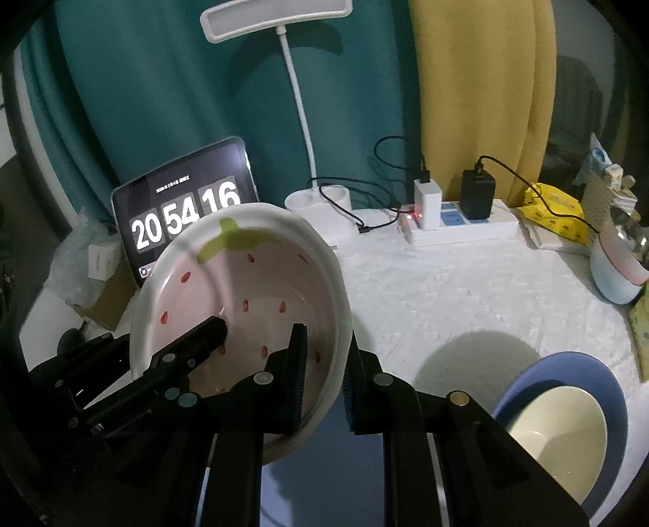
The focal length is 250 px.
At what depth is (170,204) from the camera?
1.053 ft

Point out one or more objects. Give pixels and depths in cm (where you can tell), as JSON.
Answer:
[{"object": "desk", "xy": [467, 292], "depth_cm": 26.2}, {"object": "blue plate", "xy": [540, 377]}, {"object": "cream bowl", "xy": [556, 430]}, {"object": "pale blue bowl", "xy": [613, 280]}, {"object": "strawberry bowl", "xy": [243, 300], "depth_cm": 14.5}]

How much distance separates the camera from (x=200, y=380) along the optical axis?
11.9 centimetres

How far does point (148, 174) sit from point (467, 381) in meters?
0.494

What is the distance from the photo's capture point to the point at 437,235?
0.318 m

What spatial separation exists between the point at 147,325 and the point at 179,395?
0.069m

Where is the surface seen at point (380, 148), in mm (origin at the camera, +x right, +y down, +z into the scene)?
(88, -173, 337)

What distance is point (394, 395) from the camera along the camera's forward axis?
0.224 ft

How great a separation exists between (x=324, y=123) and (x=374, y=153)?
0.090 metres

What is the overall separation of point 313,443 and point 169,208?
1.176ft

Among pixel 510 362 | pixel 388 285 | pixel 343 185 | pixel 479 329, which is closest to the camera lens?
pixel 510 362

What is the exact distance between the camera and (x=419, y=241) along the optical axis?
326 millimetres

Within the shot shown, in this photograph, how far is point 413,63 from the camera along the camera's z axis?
9.75 inches

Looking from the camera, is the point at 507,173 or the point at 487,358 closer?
the point at 487,358

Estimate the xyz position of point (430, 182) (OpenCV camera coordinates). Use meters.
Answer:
(0.144, -0.109, 0.297)

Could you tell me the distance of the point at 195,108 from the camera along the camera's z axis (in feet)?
0.989

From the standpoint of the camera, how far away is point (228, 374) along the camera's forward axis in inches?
5.07

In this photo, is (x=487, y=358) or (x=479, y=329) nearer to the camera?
(x=487, y=358)
